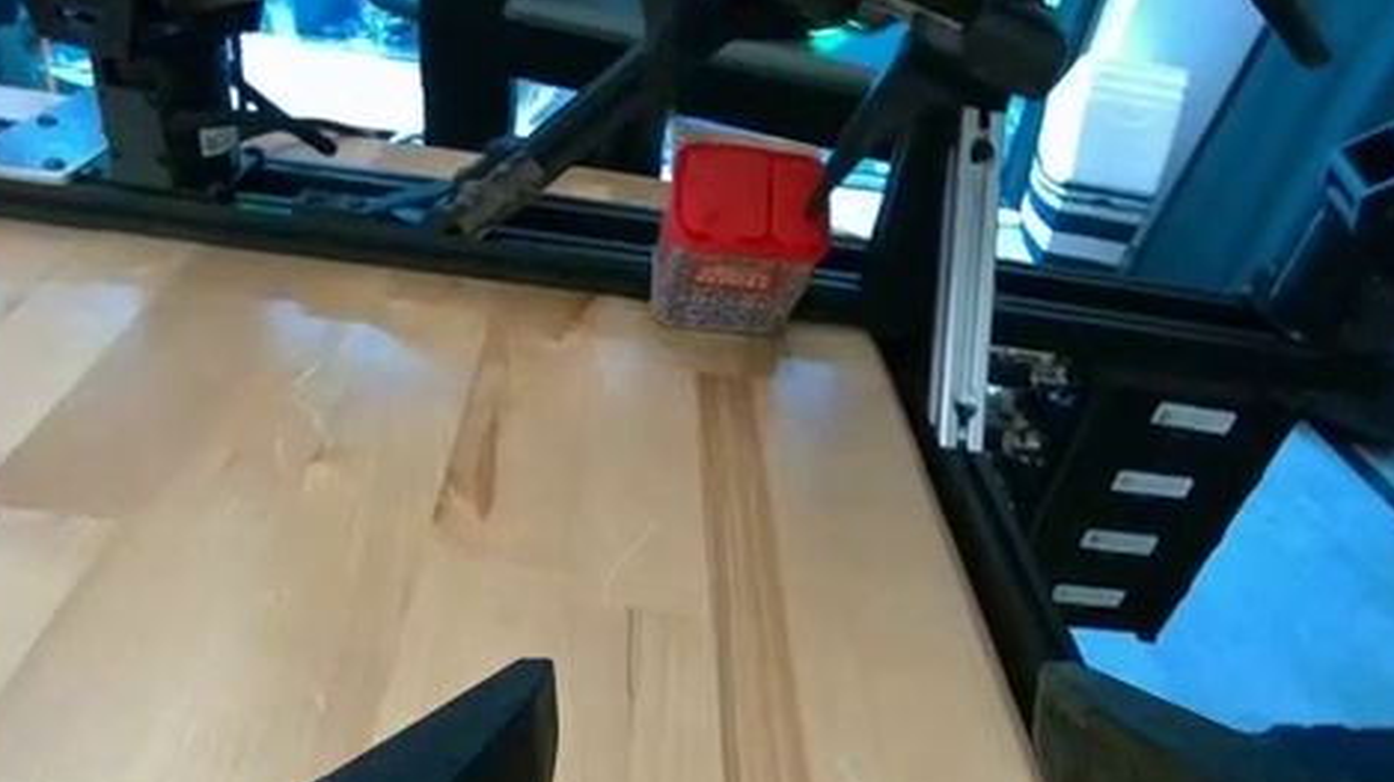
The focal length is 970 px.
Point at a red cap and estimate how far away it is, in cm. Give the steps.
Location: (741, 185)
Opposite edges: (674, 192), (807, 208)
Size in pixels = √((807 − 674)² + (208 − 192)²) = 134 px
Physical size ≈ 5.7 cm
Depth = focal length × physical size ÷ size in pixels = 970 × 5.7 ÷ 134 = 41.3 cm
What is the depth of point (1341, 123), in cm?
222.2
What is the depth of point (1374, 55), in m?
2.144
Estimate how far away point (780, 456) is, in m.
0.390
